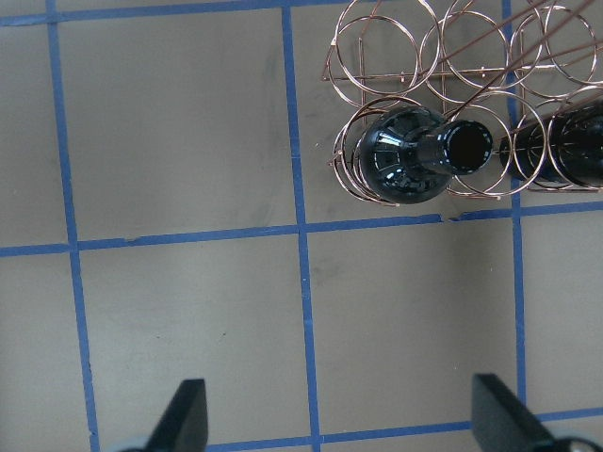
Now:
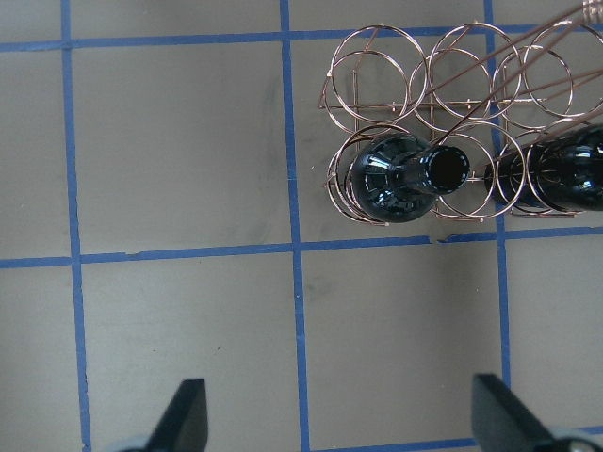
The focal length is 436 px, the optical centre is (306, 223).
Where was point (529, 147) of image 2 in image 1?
[551, 118]
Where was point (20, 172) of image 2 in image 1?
[10, 156]
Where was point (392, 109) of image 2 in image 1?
[401, 80]
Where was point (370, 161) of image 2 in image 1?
[380, 138]
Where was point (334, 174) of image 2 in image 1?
[340, 152]
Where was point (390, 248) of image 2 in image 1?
[400, 227]
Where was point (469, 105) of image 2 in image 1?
[484, 73]
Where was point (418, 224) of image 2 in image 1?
[430, 203]
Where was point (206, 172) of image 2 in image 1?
[205, 152]
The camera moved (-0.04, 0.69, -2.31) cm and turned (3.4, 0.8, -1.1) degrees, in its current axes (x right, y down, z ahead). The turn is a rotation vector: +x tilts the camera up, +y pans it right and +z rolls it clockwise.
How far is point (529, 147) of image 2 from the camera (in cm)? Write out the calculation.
In image 1: (551, 118)
Lens distortion: small
With the camera's turn undone = (551, 118) rotated by (-3.4, -0.8, 1.1) degrees = (542, 150)
Parallax in x = 542 - 529 = 13 px
Pixels from centre = 542 - 306 = 236 px
Depth = (focal length × move right - pixels from centre × move ahead) / parallax = (436 × (-0.04) - 236 × (-2.31)) / 13 = (-17.44 - (-545.16)) / 13 = 527.72 / 13 = 40.6 cm
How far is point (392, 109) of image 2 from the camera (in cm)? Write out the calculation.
In image 1: (401, 80)
Lens distortion: small
With the camera's turn undone = (401, 80) rotated by (-3.4, -0.8, 1.1) degrees = (395, 110)
Parallax in x = 395 - 392 = 3 px, too small to triangulate
Depth ≈ 49.9 cm
